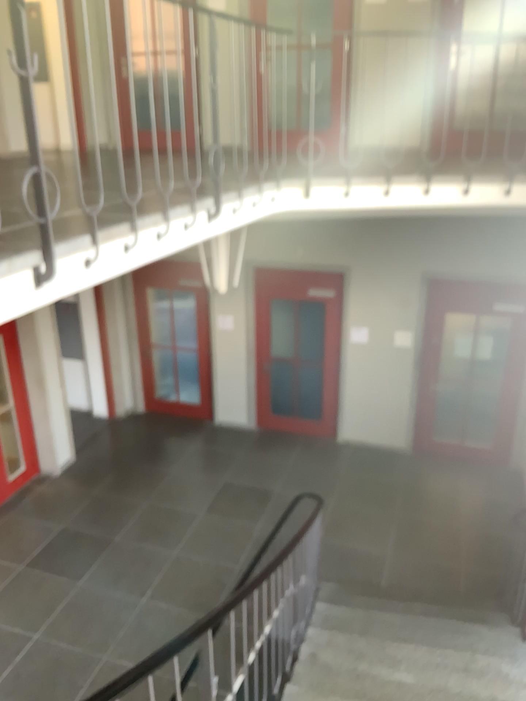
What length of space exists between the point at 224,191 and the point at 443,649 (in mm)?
3388

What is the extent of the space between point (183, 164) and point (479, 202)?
2388mm

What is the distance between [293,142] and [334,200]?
0.50 meters

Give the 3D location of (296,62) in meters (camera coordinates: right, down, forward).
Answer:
(0.20, -1.83, 3.83)

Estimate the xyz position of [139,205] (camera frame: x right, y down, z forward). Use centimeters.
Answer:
(-61, -70, 290)

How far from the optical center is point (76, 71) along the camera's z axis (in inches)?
81.8

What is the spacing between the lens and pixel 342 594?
16.3ft

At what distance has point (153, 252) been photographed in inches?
112

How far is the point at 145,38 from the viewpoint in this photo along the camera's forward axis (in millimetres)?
2457

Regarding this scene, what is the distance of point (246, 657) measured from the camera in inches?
96.4

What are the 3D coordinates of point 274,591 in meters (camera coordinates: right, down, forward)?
(0.05, 1.23, 3.01)

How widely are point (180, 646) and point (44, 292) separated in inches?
51.4

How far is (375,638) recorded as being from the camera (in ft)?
13.6

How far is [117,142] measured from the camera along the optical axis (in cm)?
238

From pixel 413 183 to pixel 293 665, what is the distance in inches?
130

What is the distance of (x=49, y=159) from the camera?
2.05m

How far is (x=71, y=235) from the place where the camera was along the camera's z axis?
7.73ft
